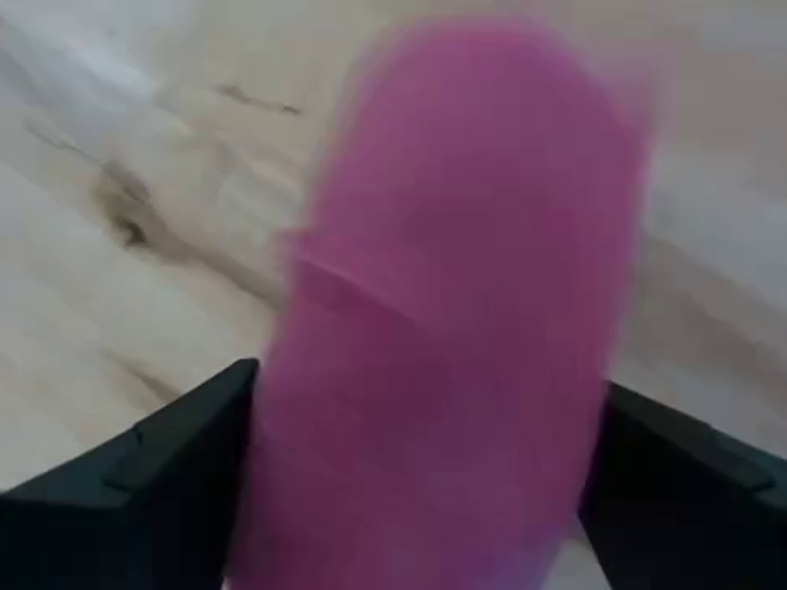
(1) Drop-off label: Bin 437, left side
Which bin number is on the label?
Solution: Bin 437
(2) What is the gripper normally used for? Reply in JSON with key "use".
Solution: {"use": "grasping and holding objects"}
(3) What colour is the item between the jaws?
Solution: The item is a pinkish purple, or magenta.
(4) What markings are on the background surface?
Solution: Wood grain with dark knots
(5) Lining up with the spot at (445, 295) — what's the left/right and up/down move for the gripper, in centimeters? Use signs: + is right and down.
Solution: [0.4, -2.3]
